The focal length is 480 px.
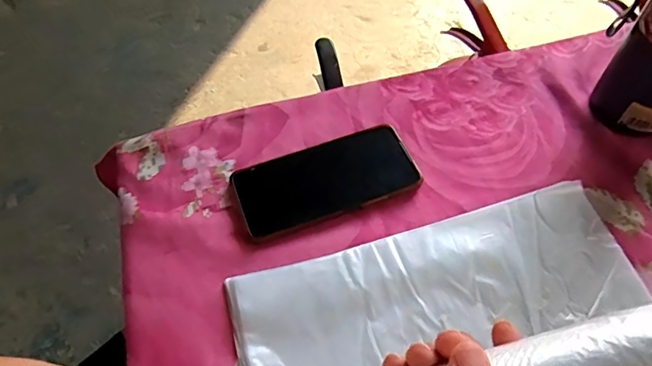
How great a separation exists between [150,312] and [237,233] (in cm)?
9.3

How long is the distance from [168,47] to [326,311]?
1165 millimetres

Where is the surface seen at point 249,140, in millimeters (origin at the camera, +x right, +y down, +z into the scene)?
(-75, -42, 471)

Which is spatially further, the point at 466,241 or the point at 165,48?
the point at 165,48

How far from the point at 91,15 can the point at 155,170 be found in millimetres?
1112

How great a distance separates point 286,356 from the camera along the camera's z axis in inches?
13.93

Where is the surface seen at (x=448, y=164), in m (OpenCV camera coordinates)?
(0.115, -0.017, 0.451)

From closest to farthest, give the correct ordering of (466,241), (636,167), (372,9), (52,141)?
(466,241)
(636,167)
(52,141)
(372,9)

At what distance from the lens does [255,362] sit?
353 millimetres

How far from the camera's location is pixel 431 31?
1.401 m

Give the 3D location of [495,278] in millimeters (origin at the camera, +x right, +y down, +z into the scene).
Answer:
(133, 75, 377)

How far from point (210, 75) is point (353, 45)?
1.330 ft

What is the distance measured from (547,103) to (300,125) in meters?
0.250

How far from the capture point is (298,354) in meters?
0.354

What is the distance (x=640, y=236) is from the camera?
399 millimetres

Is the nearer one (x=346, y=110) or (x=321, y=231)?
(x=321, y=231)

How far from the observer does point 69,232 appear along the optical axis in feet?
3.459

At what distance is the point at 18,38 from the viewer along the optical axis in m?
1.317

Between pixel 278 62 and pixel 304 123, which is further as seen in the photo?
pixel 278 62

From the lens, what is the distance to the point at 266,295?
0.376 m

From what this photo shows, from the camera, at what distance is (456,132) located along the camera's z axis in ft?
1.544

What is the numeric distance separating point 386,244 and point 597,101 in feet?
0.858

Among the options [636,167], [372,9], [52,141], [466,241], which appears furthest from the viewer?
[372,9]
